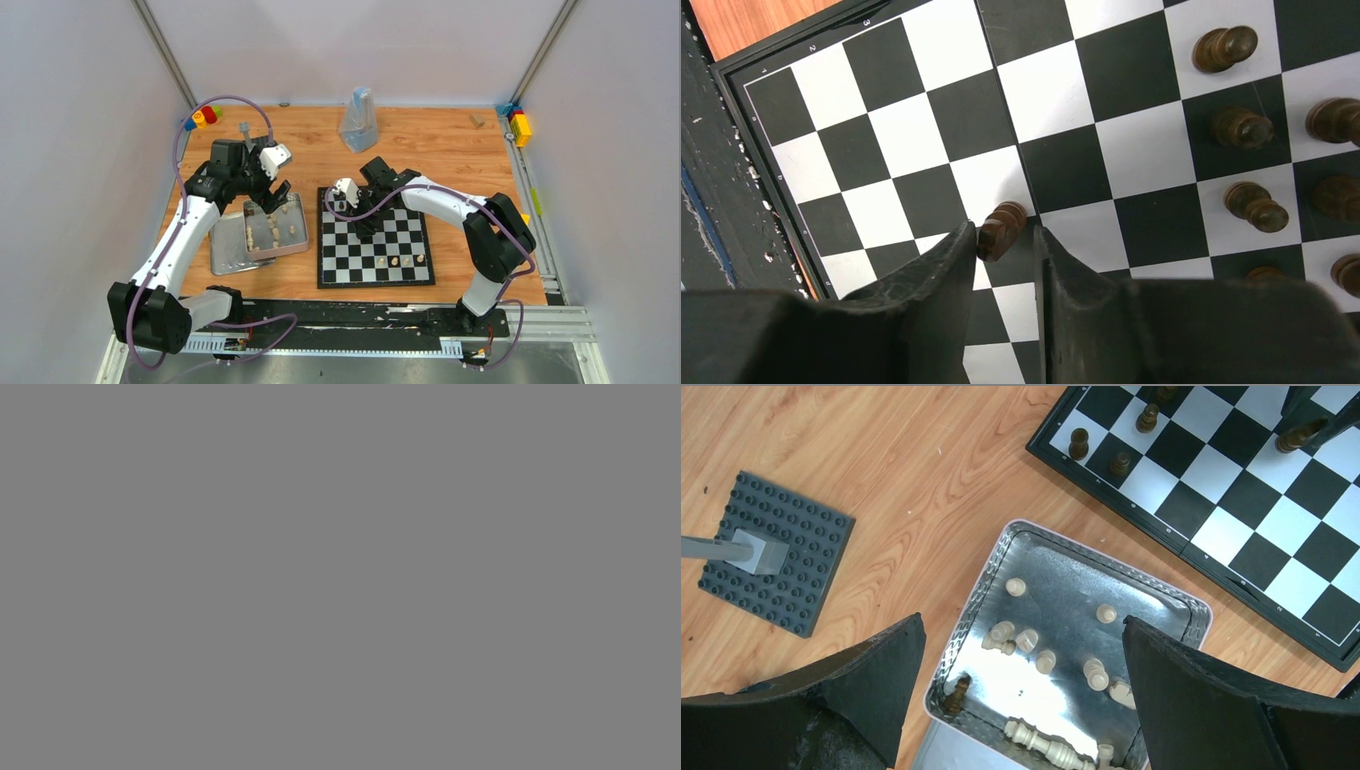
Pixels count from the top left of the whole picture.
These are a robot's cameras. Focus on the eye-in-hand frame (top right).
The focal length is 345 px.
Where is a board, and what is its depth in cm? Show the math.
Location: (921, 135)
Endpoints: (777, 192), (1310, 192)
Size in pixels = 1310 - 777 = 533 px
Physical size: about 27.1 cm
Distance from the camera = focal length * physical size / size in pixels = 345 * 27.1 / 533 = 17.5 cm
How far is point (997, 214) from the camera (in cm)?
15.4
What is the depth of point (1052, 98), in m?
0.15
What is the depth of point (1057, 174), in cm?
16.0
